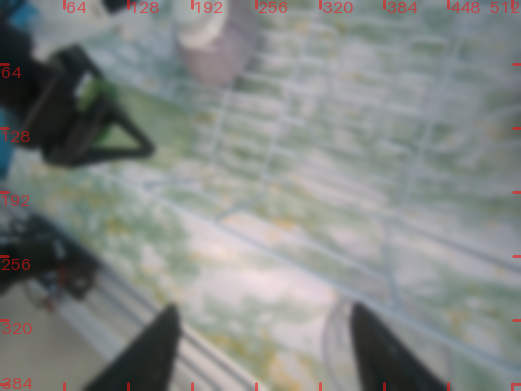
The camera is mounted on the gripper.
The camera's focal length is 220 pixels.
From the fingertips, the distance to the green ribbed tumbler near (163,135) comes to 23.0 centimetres.
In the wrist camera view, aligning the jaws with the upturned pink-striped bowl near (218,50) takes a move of 4.8 centimetres to the left and 10.8 centimetres up.
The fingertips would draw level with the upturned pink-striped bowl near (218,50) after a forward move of 22.1 centimetres.
